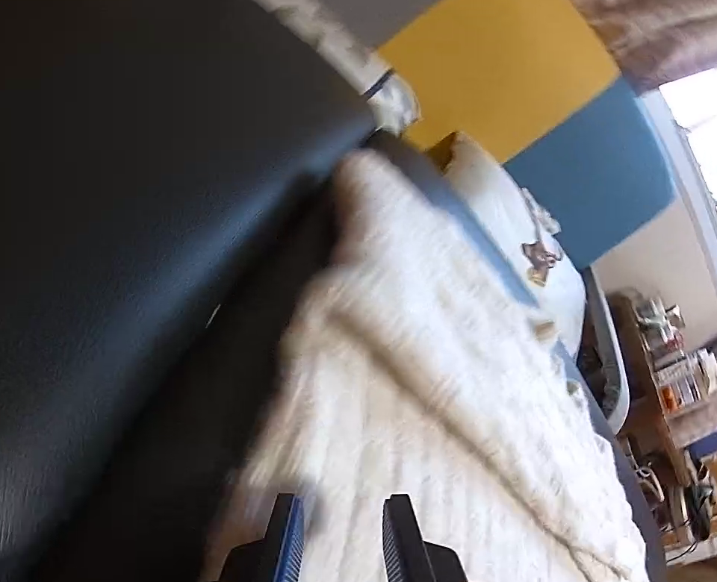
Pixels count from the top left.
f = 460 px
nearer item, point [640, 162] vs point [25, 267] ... point [25, 267]
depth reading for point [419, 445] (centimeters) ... 19.6
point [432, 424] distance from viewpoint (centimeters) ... 20.9
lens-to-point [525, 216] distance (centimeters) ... 96.3
